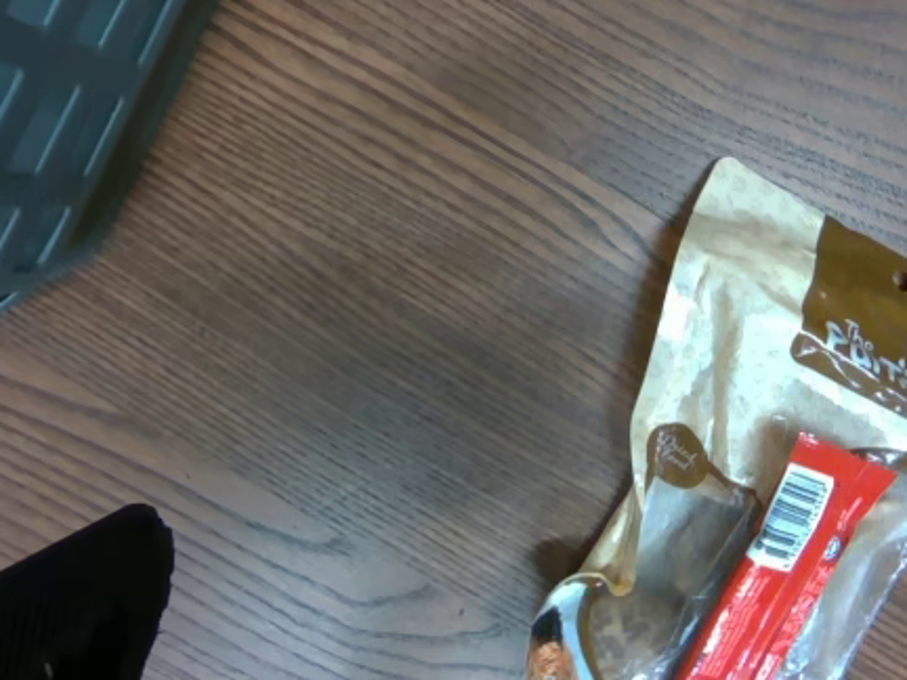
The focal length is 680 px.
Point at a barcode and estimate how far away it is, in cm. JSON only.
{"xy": [805, 490], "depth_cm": 20.3}
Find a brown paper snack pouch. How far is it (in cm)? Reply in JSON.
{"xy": [821, 341], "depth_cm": 21.2}
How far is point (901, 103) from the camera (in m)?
0.239
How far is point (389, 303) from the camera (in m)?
0.249
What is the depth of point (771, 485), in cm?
20.8
